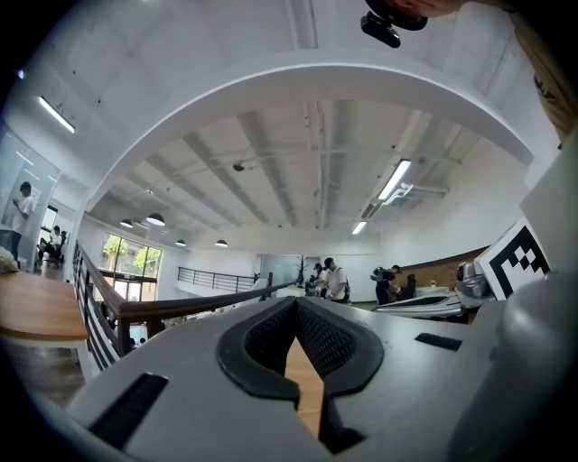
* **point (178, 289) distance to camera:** 17.7 feet.
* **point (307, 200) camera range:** 14.2 feet.
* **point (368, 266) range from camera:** 16.6 feet.
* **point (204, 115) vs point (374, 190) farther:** Point (374, 190).
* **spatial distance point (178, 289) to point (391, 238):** 32.4 feet.
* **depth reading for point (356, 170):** 9.0 feet.
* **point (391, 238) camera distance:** 14.8 feet.
